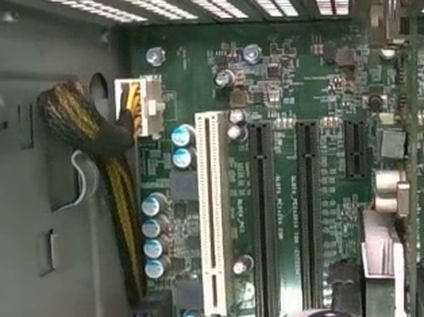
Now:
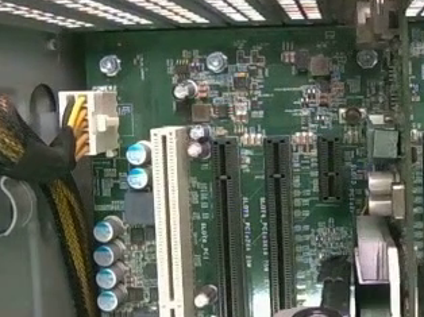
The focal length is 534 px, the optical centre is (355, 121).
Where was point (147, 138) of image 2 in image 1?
[191, 121]
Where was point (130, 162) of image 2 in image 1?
[174, 143]
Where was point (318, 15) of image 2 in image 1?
[345, 11]
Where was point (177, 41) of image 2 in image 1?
[216, 34]
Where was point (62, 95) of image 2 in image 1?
[118, 82]
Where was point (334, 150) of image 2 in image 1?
[359, 132]
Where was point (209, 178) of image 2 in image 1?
[246, 158]
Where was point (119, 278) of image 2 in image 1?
[164, 249]
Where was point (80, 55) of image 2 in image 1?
[125, 48]
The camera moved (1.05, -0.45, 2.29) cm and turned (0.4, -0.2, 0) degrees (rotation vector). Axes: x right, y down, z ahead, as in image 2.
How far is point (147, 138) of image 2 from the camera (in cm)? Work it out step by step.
In image 1: (191, 121)
Lens distortion: small
Corrected for the turn = (191, 121) rotated by (-0.4, 0.2, 0) degrees = (193, 125)
Parallax in x = 193 - 147 = 46 px
Pixels from centre = 193 - 355 = -162 px
Depth = (focal length × move right - pixels from centre × move ahead) / parallax = (534 × 1.05 - (-162) × 2.29) / 46 = (560.7 - (-370.98)) / 46 = 931.68 / 46 = 20.3 cm
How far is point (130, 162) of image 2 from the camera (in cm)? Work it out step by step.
In image 1: (174, 143)
Lens distortion: small
Corrected for the turn = (174, 143) rotated by (-0.4, 0.2, 0) degrees = (176, 147)
Parallax in x = 176 - 130 = 46 px
Pixels from centre = 176 - 355 = -179 px
Depth = (focal length × move right - pixels from centre × move ahead) / parallax = (534 × 1.05 - (-179) × 2.29) / 46 = (560.7 - (-409.91)) / 46 = 970.61 / 46 = 21.1 cm
